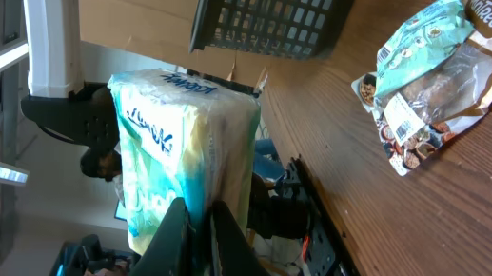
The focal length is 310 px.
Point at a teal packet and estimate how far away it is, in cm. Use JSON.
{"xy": [425, 41], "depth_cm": 30.9}
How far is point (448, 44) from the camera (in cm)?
29.7
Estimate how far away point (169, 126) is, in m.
0.095
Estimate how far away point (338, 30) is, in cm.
60.3
